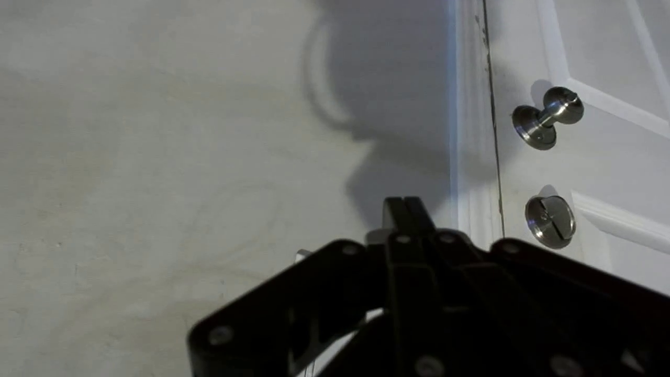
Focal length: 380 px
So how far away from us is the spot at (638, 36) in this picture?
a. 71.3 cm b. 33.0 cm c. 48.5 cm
a. 71.3 cm
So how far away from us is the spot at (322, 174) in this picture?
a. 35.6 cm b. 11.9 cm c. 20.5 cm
a. 35.6 cm
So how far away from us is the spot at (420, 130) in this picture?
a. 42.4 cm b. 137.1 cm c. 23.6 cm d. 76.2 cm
a. 42.4 cm
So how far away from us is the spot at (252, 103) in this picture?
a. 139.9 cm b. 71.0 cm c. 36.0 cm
c. 36.0 cm
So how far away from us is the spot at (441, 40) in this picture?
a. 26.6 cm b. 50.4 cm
b. 50.4 cm
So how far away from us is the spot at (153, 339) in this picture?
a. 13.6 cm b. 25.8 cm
b. 25.8 cm
